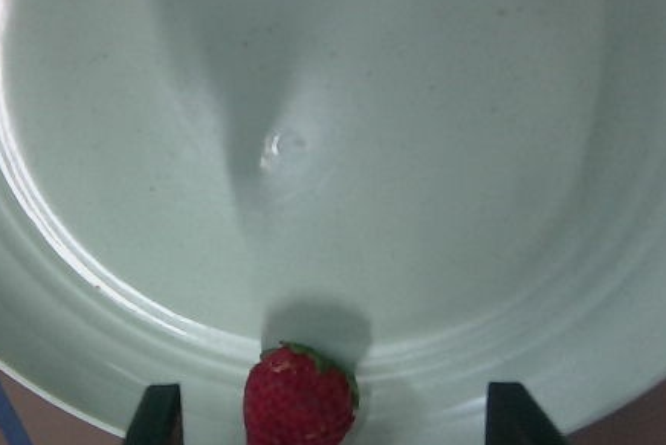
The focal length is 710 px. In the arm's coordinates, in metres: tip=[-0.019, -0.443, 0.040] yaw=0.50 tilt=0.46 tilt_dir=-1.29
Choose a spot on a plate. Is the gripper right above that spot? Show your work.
Plate: pixel (422, 127)
Going straight down, the gripper lands at: (344, 298)
Error right in the image: about 0.015 m
Error up in the image: about 0.051 m
Image right, in the arm's axes = (cos(yaw), sin(yaw)) = (cos(0.50), sin(0.50)) = (0.878, 0.479)
Image up, in the arm's axes = (-sin(yaw), cos(yaw)) = (-0.479, 0.878)
Move = error right * image right + error up * image up = 0.015 * (0.878, 0.479) + 0.051 * (-0.479, 0.878) = (-0.011, 0.052) m
Target = tip + move = (-0.019, -0.443) + (-0.011, 0.052) = (-0.030, -0.391) m
Distance to move = sqrt((-0.011)^2 + 0.052^2) = 0.053 m
Lined up (within 0.02 m)? 0.053 >= 0.02, so no
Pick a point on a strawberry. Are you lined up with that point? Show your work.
Strawberry: pixel (300, 398)
Going straight down, the gripper lands at: (344, 298)
Error right in the image: about -0.010 m
Error up in the image: about -0.020 m
Image right, in the arm's axes = (cos(yaw), sin(yaw)) = (cos(0.50), sin(0.50)) = (0.878, 0.479)
Image up, in the arm's axes = (-sin(yaw), cos(yaw)) = (-0.479, 0.878)
Move = error right * image right + error up * image up = -0.010 * (0.878, 0.479) + (-0.020) * (-0.479, 0.878) = (0.001, -0.022) m
Target = tip + move = (-0.019, -0.443) + (0.001, -0.022) = (-0.018, -0.465) m
Distance to move = sqrt(0.001^2 + (-0.022)^2) = 0.022 m
Lined up (within 0.02 m)? 0.022 >= 0.02, so no
